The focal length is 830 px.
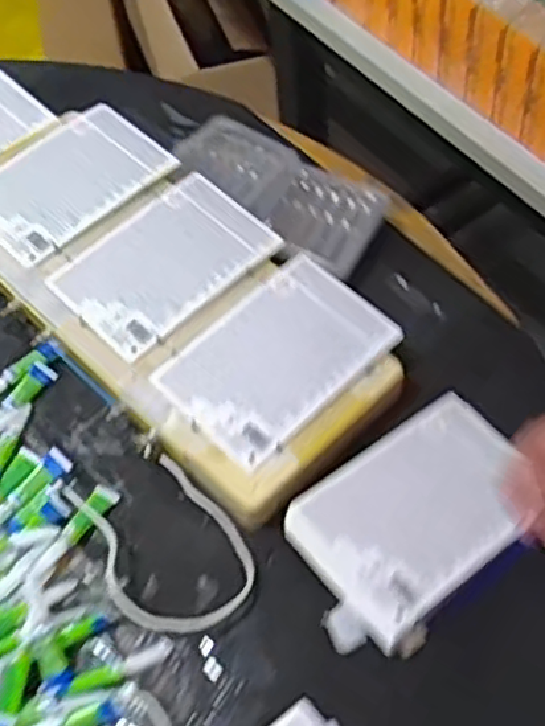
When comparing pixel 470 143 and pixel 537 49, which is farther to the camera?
pixel 470 143

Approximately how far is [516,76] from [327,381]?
35.4 centimetres

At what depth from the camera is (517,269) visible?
5.113ft

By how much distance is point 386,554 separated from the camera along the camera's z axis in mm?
565

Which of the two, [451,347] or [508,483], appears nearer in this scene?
[508,483]

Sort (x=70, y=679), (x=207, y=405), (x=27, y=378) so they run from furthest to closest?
1. (x=27, y=378)
2. (x=207, y=405)
3. (x=70, y=679)

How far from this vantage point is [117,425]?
0.67 m

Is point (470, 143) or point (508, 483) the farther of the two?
point (470, 143)

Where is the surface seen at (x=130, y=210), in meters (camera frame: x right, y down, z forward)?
(-0.122, -0.133, 0.738)

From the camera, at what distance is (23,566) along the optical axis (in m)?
0.60

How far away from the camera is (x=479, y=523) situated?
1.893 feet

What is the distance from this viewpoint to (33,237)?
0.73 meters

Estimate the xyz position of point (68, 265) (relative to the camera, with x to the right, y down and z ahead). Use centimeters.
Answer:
(-16.9, -8.2, 71.1)

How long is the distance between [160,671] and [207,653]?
0.03m

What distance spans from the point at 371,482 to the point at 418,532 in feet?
0.17

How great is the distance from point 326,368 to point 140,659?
0.25 m

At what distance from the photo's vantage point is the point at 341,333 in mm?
653

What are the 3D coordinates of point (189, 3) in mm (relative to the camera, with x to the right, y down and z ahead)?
(-160, -718, 1674)

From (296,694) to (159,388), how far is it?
9.62 inches

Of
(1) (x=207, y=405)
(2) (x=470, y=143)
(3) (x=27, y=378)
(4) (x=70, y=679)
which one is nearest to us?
(4) (x=70, y=679)

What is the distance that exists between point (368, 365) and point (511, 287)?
105.7 cm

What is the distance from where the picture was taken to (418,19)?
2.671ft

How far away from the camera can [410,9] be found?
0.81 meters
